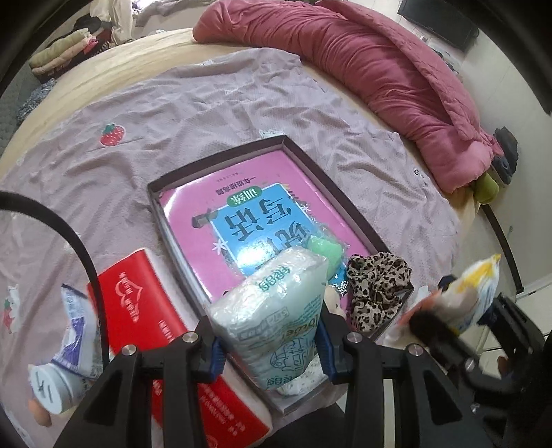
Which of the two, the spot at <404, 245> or the spot at <92, 225>, is further from the camera?
The spot at <404, 245>
Which of the two, the spot at <266, 306> or the spot at <409, 129>, is further from the camera?
The spot at <409, 129>
Which of the two, the spot at <272, 232> or the spot at <393, 178>, is further from the camera?
The spot at <393, 178>
